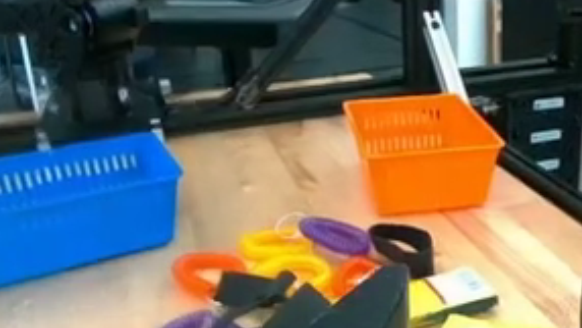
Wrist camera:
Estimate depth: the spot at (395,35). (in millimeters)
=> ~861 mm.
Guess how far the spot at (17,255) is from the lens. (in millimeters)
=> ~495 mm.
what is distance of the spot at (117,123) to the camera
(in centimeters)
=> ~73.4 cm.
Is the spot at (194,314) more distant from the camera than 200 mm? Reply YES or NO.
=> YES.
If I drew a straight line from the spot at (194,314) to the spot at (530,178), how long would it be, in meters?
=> ~0.329 m.
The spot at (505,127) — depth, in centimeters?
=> ~84.9 cm.
